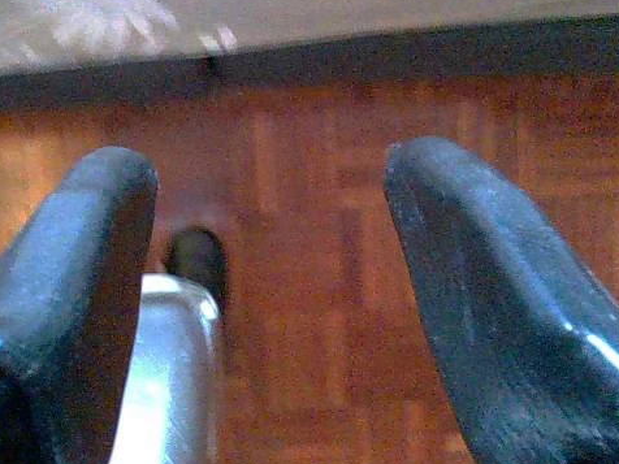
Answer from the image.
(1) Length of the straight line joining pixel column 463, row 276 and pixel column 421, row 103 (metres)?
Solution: 0.639 metres
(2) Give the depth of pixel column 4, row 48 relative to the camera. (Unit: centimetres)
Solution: 34.0 centimetres
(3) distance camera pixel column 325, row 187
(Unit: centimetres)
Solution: 67.8 centimetres
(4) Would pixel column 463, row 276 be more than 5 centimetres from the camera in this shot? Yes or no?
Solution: Yes
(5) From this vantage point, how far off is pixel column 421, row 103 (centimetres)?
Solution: 67.5 centimetres
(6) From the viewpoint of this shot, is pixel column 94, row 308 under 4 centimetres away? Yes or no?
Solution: No
